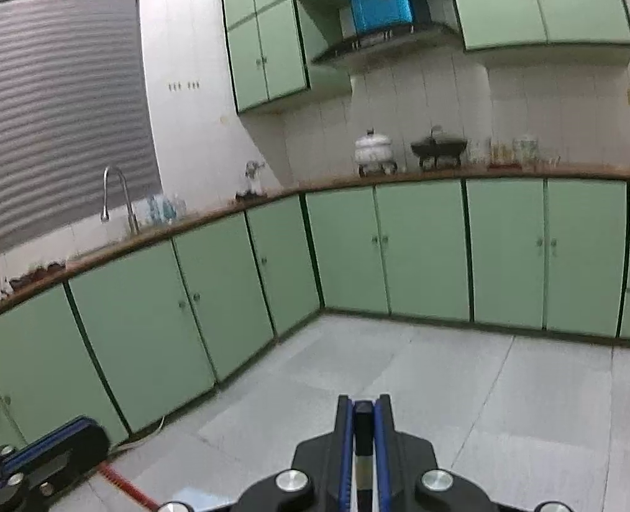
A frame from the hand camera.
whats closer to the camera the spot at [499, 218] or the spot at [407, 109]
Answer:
The spot at [499, 218]
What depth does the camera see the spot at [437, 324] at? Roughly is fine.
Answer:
6 feet
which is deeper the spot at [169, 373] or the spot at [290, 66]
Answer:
The spot at [290, 66]
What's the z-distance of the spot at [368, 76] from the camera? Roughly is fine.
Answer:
7 feet
